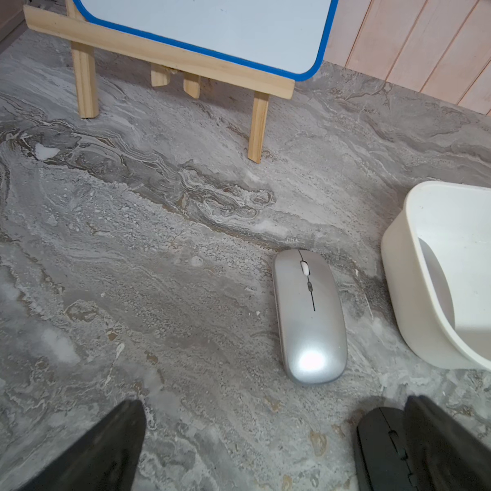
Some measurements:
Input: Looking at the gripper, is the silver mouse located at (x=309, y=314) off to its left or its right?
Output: Right
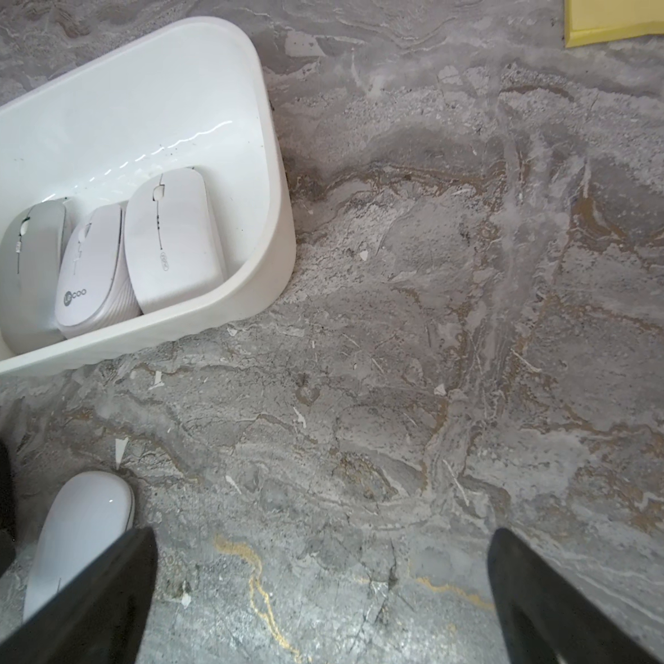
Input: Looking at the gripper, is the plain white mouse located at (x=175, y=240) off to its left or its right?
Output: Left
